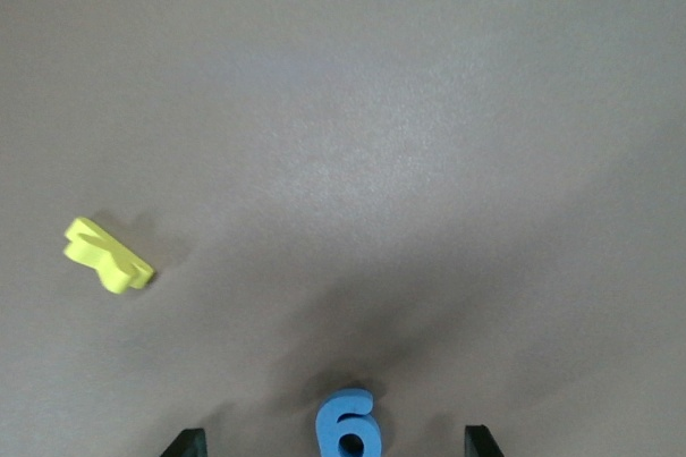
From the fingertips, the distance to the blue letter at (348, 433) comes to 5 millimeters.
